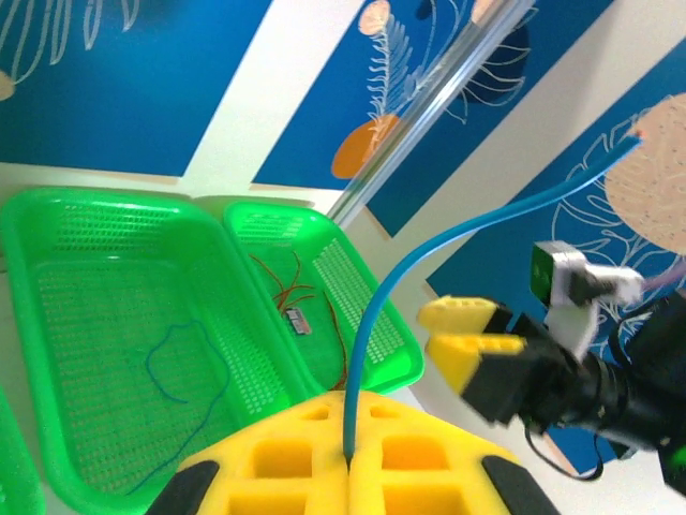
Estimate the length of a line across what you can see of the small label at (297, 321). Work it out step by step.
Actual size ≈ 5.2 cm
Edge pixels: (290, 308), (305, 334)
Size in pixels = √((305 − 290)² + (334 − 308)²) = 30 px
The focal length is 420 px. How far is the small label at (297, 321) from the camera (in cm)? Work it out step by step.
Depth = focal length × actual size ÷ size in pixels = 420 × 5.2 ÷ 30 = 72.8 cm
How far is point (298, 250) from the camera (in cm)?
84.2
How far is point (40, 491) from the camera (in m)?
0.301
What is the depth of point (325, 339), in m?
0.731
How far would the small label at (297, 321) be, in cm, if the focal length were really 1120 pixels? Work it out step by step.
Depth = focal length × actual size ÷ size in pixels = 1120 × 5.2 ÷ 30 = 194.1 cm
